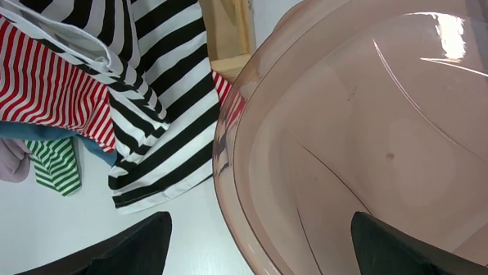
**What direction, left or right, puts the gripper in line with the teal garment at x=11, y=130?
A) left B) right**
A)

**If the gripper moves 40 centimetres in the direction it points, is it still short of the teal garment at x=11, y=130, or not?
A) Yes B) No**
B)

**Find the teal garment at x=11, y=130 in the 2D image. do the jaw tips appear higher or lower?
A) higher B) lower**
B)

